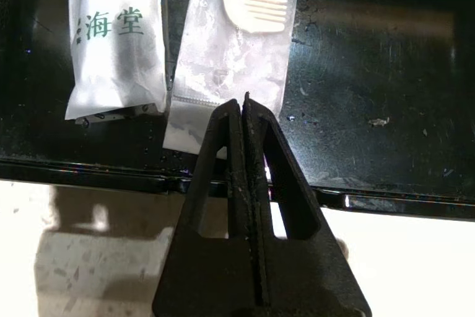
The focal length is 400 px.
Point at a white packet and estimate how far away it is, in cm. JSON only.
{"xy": [233, 53], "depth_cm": 14.5}
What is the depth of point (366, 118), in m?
0.154
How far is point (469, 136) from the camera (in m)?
0.155
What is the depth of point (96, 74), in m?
0.126
